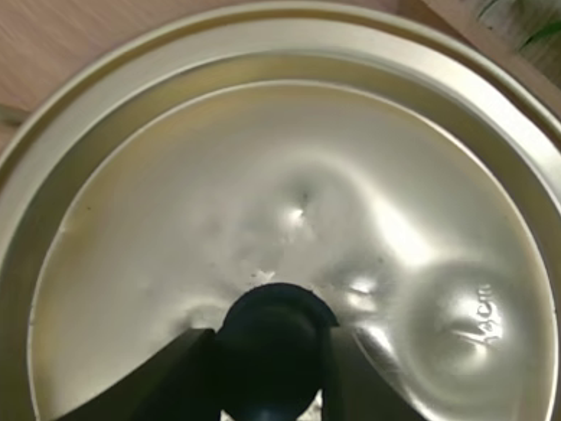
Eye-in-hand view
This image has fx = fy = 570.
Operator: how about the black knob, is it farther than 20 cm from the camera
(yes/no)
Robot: No
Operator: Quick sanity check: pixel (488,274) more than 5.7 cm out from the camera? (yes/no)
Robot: Yes
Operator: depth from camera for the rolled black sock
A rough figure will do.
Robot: No rolled black sock visible
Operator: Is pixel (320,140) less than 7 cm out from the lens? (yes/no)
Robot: No
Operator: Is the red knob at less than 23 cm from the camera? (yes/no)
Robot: Not in this picture
